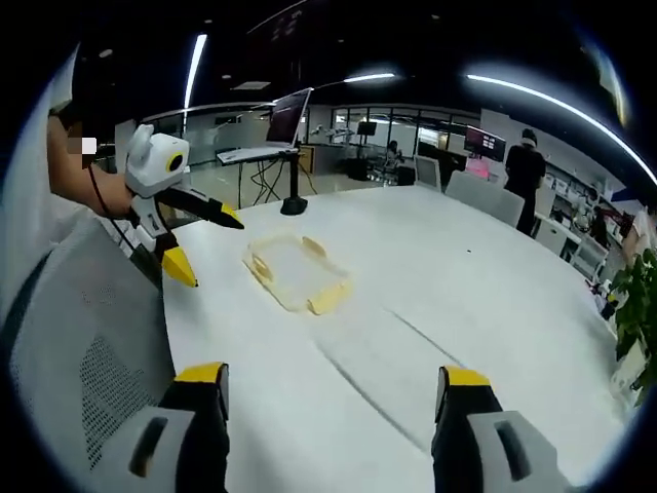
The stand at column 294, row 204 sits 535 mm from the camera.
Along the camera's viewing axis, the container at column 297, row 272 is 334 mm out.
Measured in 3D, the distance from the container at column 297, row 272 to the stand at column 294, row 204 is 263 mm.
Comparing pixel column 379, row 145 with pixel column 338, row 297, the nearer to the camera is pixel column 338, row 297.
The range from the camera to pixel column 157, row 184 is 183 mm.
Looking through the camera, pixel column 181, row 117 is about 3416 mm away.
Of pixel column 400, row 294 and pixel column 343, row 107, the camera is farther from pixel column 343, row 107.
